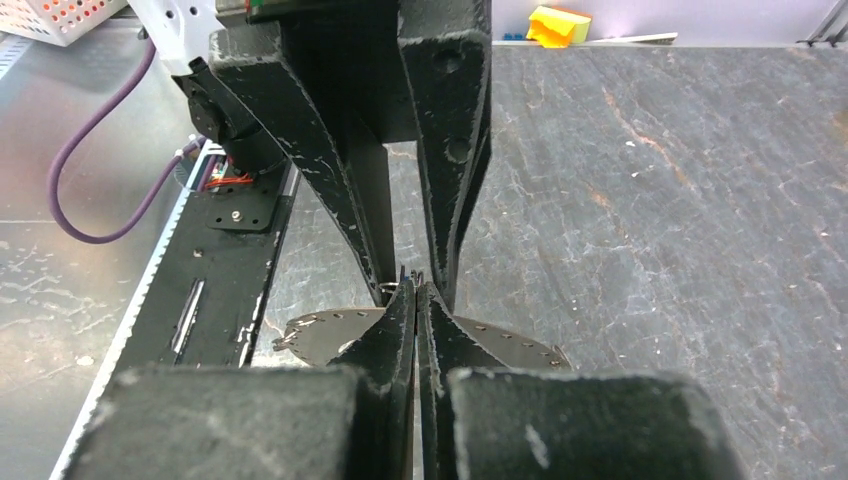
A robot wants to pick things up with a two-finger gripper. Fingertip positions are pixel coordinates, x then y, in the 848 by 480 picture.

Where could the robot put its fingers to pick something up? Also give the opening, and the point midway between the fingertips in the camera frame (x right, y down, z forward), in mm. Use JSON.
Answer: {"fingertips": [[98, 138], [130, 146]], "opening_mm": 36, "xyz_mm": [-270, -87, 377]}

